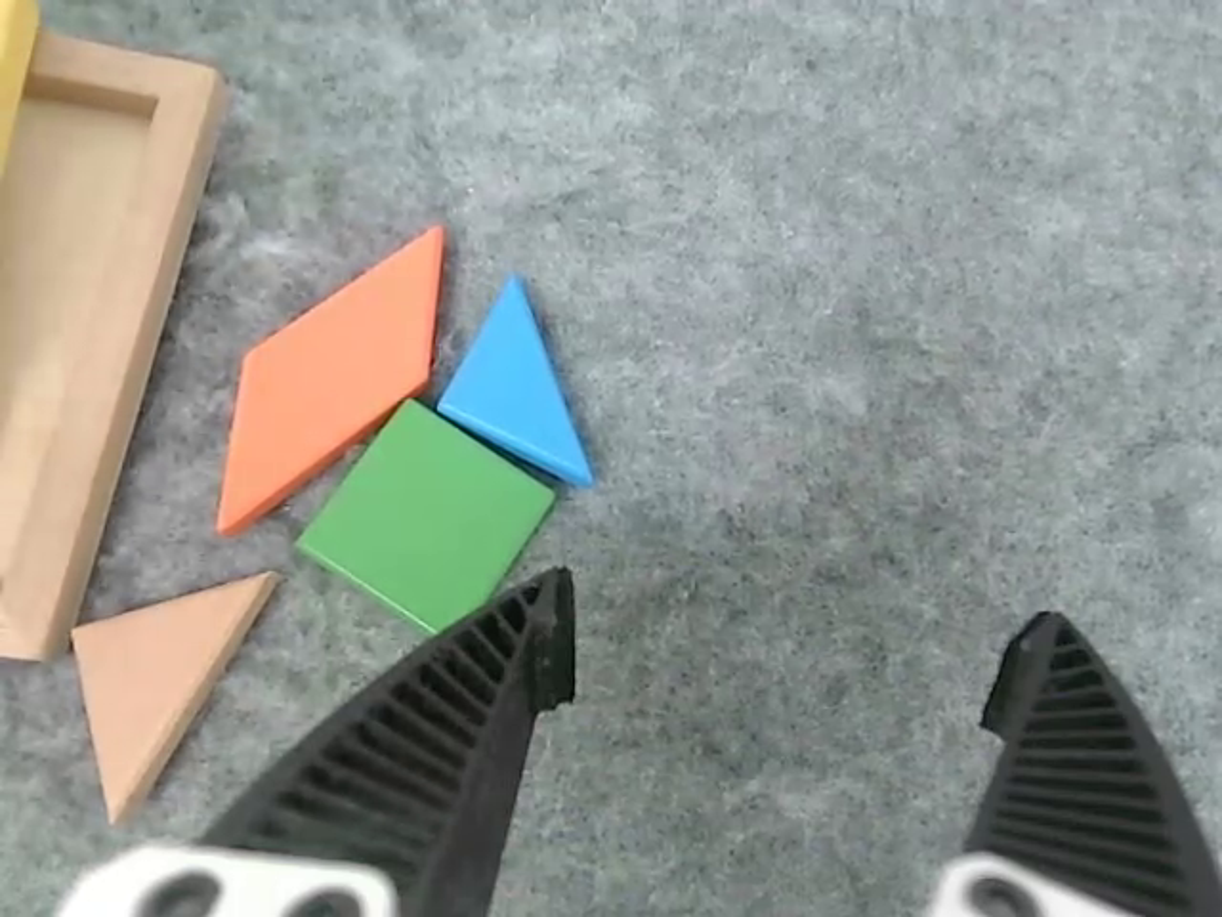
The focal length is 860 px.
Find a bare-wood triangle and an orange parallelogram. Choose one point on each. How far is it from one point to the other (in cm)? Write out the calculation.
Bare-wood triangle: pixel (159, 669), depth: about 15.4 cm
Orange parallelogram: pixel (329, 402), depth: about 16.9 cm
Difference across the image: about 5.4 cm
Depth difference = 16.9 - 15.4 = 1.5 cm
Distance = sqrt(difference across the image^2 + depth difference^2) = sqrt(5.4^2 + 1.5^2) = 5.6 cm
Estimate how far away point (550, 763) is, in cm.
16.7
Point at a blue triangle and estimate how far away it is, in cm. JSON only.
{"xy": [512, 388], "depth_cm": 17.5}
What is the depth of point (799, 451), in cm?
18.8
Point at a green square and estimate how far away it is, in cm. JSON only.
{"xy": [430, 518], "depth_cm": 16.6}
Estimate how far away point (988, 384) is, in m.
0.198
